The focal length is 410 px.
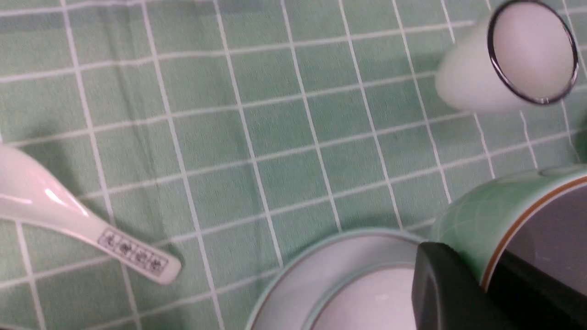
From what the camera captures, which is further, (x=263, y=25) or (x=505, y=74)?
(x=263, y=25)

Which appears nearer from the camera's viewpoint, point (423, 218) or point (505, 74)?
point (505, 74)

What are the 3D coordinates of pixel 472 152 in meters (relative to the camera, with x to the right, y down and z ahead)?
(0.142, -0.014, 0.334)

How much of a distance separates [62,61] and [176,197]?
10.1 centimetres

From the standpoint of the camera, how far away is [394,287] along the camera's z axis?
28.5 cm

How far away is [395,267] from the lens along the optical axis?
11.05 inches

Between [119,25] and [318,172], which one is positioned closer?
[119,25]

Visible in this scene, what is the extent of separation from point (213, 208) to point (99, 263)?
0.232ft

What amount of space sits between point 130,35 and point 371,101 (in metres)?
0.169

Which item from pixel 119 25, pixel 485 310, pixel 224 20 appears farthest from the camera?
pixel 224 20

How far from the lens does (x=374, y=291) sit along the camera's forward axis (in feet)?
0.919

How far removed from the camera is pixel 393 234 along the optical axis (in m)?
0.280

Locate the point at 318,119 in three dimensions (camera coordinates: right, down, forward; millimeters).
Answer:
(16, -36, 292)

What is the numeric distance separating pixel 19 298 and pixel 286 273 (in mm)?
146

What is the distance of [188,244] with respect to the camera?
252 mm

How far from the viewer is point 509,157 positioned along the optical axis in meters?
0.346

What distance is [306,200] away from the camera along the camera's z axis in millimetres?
282

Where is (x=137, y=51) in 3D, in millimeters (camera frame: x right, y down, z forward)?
(-95, -72, 251)

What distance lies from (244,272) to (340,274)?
62 millimetres

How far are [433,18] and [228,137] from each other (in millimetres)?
198

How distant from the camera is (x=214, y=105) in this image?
0.265m

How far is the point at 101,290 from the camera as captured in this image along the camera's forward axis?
9.29 inches

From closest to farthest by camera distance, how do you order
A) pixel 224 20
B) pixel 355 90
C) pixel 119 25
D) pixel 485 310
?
1. pixel 485 310
2. pixel 119 25
3. pixel 224 20
4. pixel 355 90
